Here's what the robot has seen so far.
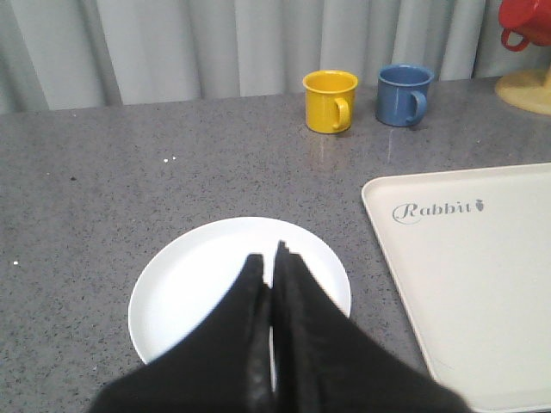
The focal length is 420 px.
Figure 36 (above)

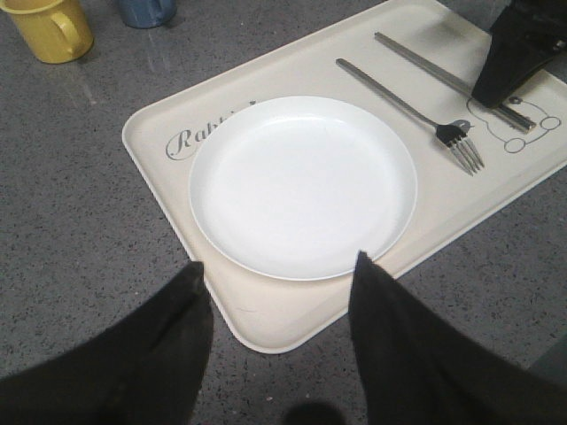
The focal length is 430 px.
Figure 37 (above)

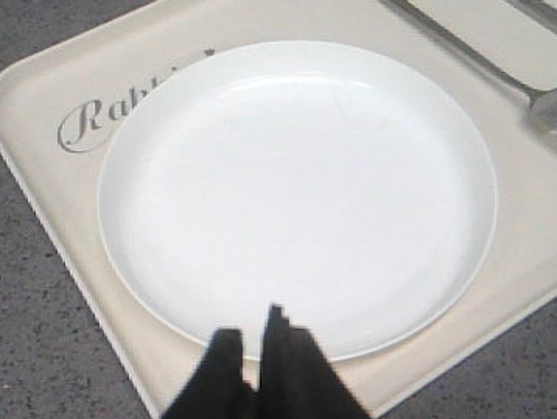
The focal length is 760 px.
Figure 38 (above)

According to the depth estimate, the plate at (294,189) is 37 centimetres from the camera.
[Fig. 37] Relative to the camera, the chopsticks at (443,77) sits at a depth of 44 centimetres.
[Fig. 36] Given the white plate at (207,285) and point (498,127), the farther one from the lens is point (498,127).
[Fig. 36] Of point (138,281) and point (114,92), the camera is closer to point (138,281).
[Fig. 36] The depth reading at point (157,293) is 38 centimetres.
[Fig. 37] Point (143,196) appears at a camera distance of 37 centimetres.
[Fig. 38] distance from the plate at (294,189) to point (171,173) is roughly 6 centimetres
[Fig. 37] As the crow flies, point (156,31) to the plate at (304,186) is 29 centimetres.
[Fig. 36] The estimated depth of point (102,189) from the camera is 52 centimetres.
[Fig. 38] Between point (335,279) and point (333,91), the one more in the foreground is point (335,279).
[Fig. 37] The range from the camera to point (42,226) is 36 centimetres.
